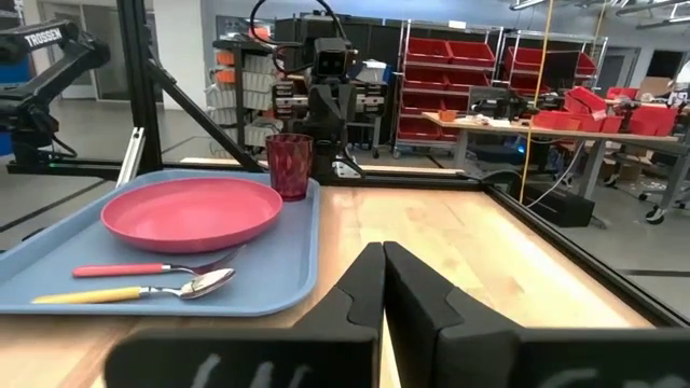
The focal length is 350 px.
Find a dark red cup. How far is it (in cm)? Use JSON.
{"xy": [288, 146], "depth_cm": 60.0}
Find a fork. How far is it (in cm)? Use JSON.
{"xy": [145, 268], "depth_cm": 39.5}
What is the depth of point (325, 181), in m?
0.75
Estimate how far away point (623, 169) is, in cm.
390.5
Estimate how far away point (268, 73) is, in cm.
263.9
